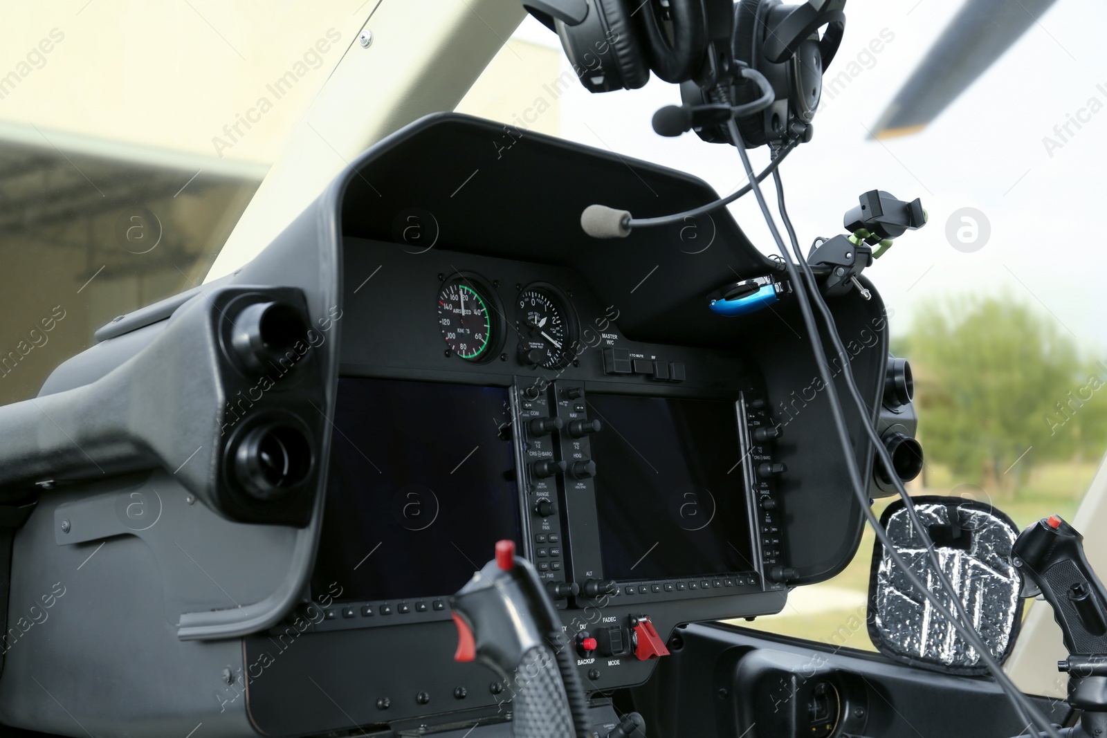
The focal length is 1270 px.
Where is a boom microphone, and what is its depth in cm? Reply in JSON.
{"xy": [625, 221], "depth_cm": 92.9}
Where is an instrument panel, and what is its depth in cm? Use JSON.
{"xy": [537, 457], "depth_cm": 115.8}
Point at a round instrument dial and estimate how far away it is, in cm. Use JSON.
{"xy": [545, 326], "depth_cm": 120.9}
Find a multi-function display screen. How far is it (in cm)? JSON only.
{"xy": [414, 488], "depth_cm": 107.5}
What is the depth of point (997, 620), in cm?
107.3
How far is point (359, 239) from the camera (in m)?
1.087
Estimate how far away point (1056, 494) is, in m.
1.581
